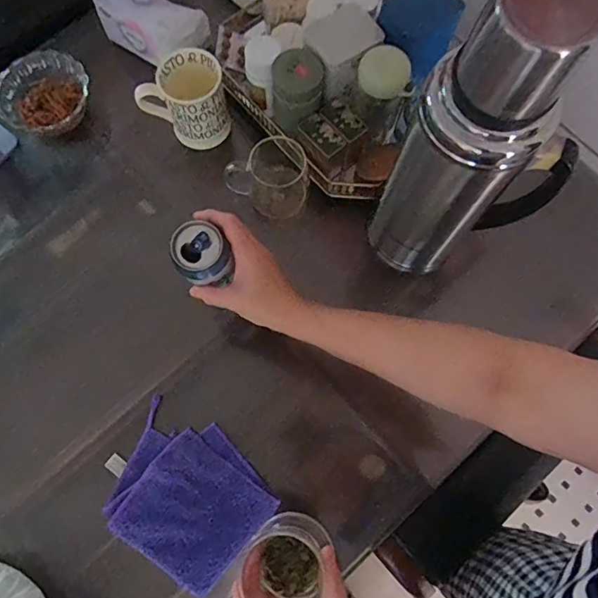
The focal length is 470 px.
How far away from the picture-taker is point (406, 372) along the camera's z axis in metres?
0.428

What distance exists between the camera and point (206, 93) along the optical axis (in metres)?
0.637

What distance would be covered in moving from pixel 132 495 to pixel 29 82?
60.0 cm

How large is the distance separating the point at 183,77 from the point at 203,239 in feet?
0.930

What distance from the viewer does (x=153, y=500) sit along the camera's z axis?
1.806 feet

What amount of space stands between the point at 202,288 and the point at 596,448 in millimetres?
374

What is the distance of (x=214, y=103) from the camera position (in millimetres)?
631

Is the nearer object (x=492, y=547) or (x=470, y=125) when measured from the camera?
(x=470, y=125)

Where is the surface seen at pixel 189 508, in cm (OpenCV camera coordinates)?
(-13.4, 25.5, 55.0)

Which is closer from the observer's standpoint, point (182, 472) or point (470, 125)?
point (470, 125)

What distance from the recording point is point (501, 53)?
1.092 feet

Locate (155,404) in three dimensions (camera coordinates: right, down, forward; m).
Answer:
(-0.188, 0.138, 0.594)

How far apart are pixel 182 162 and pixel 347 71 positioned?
0.328 meters

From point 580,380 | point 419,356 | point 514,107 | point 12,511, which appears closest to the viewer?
point 580,380

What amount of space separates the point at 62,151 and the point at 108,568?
2.037 feet

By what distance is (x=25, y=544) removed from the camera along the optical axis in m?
0.586

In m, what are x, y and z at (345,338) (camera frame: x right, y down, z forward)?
(0.045, 0.039, 0.453)

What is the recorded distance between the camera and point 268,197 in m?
0.675

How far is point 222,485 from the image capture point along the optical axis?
0.557 metres

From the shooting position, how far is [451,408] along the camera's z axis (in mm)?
414

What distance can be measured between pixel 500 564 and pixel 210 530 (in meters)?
0.363

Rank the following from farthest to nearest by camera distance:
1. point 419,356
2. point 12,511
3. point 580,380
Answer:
point 12,511 > point 419,356 > point 580,380

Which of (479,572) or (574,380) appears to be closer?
(574,380)
